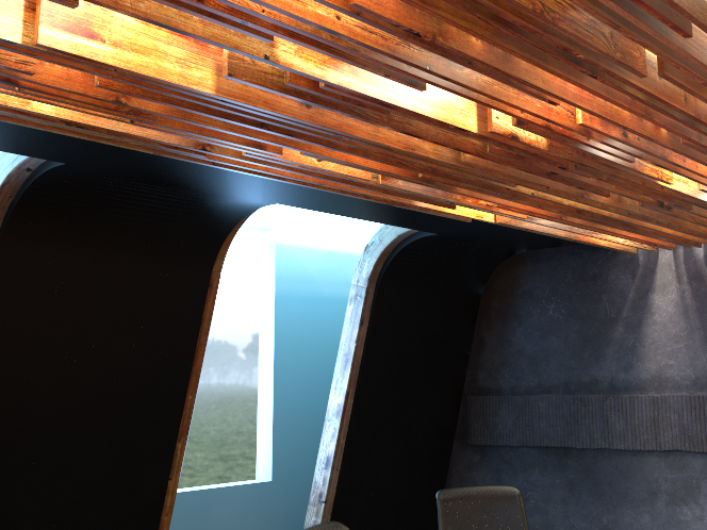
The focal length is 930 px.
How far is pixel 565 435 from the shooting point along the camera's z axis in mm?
8270

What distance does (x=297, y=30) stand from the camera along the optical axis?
282cm

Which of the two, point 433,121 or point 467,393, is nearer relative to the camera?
point 433,121

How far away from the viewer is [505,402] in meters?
8.73

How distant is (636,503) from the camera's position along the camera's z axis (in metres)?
7.81

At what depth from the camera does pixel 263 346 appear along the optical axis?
8705 mm

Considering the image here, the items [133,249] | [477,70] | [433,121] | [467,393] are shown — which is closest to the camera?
[477,70]

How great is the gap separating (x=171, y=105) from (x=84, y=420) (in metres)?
3.10

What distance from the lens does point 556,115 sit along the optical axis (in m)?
3.84

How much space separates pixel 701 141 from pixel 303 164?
1881 mm

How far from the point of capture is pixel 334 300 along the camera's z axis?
926 cm

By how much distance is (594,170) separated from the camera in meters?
4.80

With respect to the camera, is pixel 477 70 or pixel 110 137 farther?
pixel 110 137

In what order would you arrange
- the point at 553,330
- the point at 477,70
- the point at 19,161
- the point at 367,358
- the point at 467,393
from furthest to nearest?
the point at 467,393
the point at 553,330
the point at 367,358
the point at 19,161
the point at 477,70

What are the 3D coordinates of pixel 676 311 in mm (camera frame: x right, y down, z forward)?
(2692, 388, 7689)

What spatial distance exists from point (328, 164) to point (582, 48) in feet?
6.32

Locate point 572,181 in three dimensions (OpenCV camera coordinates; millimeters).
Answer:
(1199, -456, 5034)

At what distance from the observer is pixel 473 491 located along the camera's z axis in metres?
5.92

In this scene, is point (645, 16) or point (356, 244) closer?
point (645, 16)

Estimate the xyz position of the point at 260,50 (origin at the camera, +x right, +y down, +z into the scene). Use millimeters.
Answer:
(-308, -709, 3060)

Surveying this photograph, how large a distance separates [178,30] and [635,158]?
8.95 feet

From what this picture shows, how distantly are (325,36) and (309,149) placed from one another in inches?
56.5

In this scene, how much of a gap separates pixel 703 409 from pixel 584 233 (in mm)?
1880
